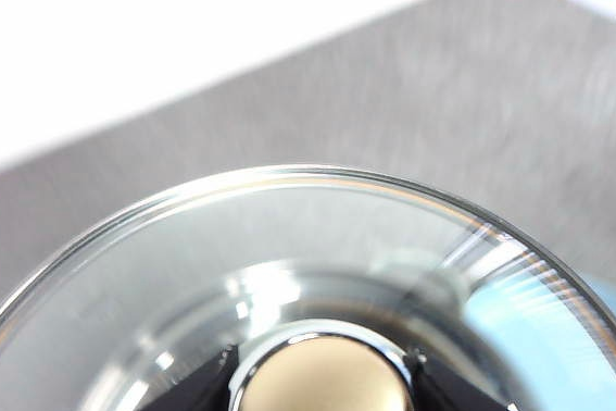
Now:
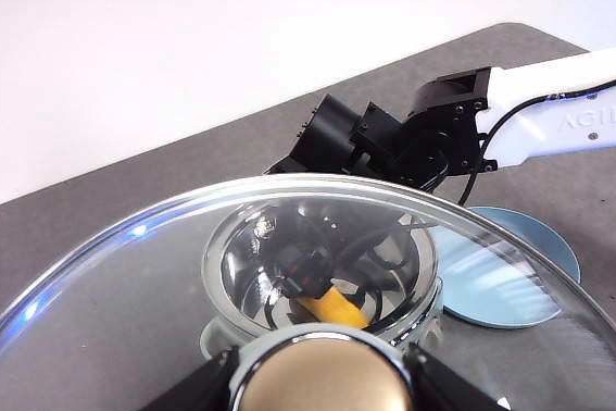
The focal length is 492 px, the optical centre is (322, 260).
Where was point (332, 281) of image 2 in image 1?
out of view
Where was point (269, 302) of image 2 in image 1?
out of view
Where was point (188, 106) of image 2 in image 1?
[58, 103]
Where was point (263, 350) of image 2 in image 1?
moved
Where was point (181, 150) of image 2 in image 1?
[53, 173]
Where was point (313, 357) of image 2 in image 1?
moved
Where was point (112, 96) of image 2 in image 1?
out of view
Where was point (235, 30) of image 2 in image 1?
out of view
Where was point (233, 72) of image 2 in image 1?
[128, 49]
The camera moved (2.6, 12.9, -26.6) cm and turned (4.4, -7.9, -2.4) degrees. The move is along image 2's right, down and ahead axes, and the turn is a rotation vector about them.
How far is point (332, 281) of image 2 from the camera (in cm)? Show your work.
Same point in image 1: out of view, so can't triangulate
Depth by eye ~ 21.4 cm
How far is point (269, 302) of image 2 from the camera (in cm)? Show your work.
Same point in image 1: out of view, so can't triangulate
Depth by eye ~ 20.7 cm
